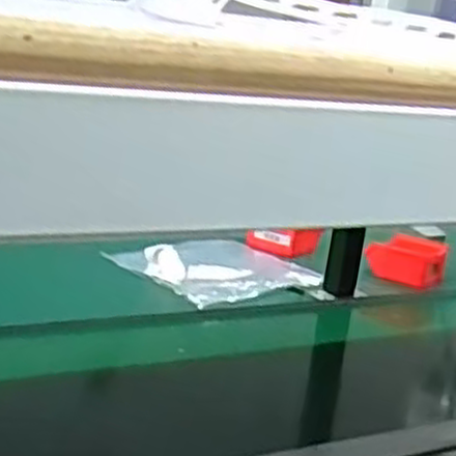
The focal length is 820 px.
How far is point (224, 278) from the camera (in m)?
1.482
